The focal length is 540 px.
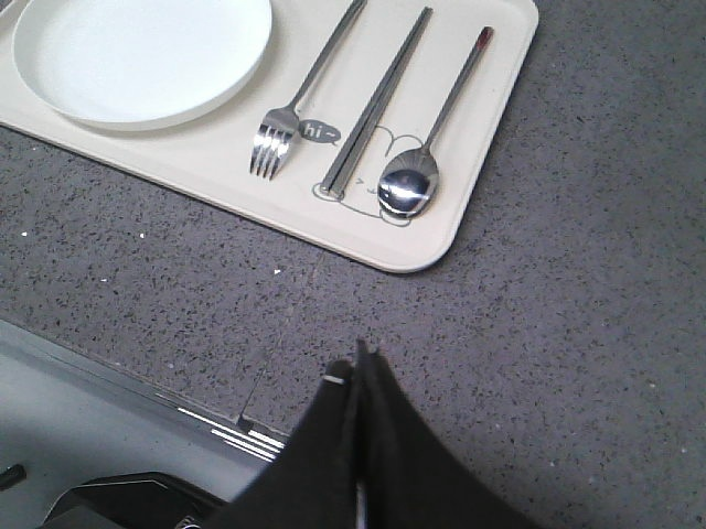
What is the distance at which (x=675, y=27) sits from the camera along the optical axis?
0.423m

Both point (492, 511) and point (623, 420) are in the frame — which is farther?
point (623, 420)

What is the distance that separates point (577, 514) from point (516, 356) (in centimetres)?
8.1

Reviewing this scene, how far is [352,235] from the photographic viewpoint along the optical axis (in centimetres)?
33.8

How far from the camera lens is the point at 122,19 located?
418 mm

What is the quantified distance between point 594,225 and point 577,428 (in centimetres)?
12.7

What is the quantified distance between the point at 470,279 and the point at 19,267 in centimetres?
27.1

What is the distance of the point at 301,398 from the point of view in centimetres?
29.4

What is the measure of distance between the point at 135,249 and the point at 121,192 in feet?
0.146

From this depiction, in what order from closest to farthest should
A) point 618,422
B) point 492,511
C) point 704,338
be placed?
point 492,511 → point 618,422 → point 704,338

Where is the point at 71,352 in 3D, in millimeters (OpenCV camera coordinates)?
(-158, 57, 312)

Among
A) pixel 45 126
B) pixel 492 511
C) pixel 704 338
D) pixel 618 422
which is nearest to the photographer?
pixel 492 511

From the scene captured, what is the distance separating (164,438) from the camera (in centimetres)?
109.4

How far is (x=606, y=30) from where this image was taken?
1.382 feet

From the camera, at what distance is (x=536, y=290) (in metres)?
0.322

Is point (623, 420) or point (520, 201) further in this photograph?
point (520, 201)

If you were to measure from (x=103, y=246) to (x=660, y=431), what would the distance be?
1.091 ft

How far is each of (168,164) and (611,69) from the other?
0.324 metres

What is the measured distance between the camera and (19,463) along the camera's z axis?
3.539ft

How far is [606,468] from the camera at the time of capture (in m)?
0.278

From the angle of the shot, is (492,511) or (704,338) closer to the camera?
(492,511)

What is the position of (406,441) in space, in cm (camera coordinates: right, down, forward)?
(0.8, 2.8, 8.0)

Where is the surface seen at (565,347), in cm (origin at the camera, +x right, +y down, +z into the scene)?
(12.1, 5.4, 30.7)
